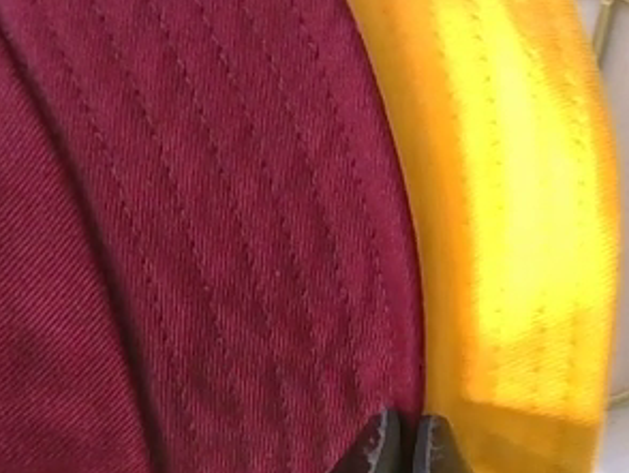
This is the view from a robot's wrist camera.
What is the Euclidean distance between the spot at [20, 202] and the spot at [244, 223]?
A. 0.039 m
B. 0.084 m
A. 0.039 m
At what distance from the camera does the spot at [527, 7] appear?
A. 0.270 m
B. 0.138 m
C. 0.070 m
B. 0.138 m
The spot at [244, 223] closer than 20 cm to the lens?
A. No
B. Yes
B. Yes
